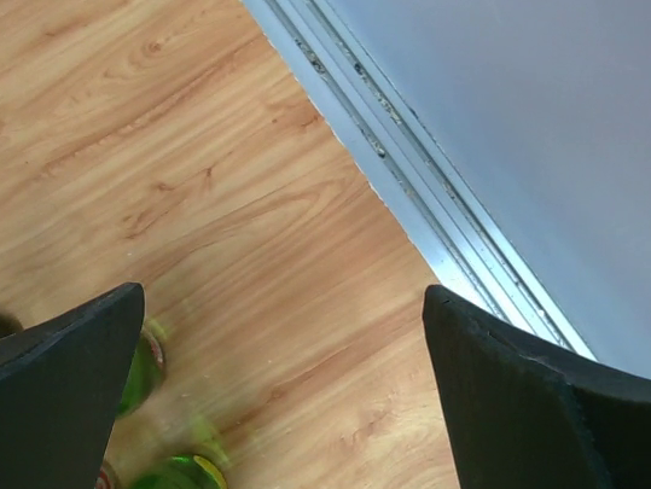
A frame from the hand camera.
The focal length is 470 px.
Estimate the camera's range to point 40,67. Approximately 38.1 cm.
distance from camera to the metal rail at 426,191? Approximately 39.6 cm.
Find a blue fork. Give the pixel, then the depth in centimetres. I don't see the blue fork anywhere in the frame.
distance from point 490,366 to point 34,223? Approximately 37.3 cm.
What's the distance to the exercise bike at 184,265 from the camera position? I don't see an exercise bike.
